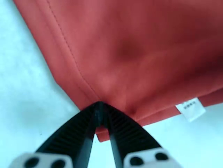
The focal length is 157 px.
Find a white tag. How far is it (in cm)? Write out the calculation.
Position in the image: (191, 108)
Endpoints: (183, 114), (200, 102)
Apparent size = sqrt((200 - 183)**2 + (114 - 102)**2) = 21 px
Real size ~ 1.6 cm
Depth = focal length * real size / apparent size = 157 * 1.6 / 21 = 12.0 cm
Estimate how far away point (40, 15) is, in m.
0.11
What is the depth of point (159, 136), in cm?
13.2
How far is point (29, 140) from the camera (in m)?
0.14
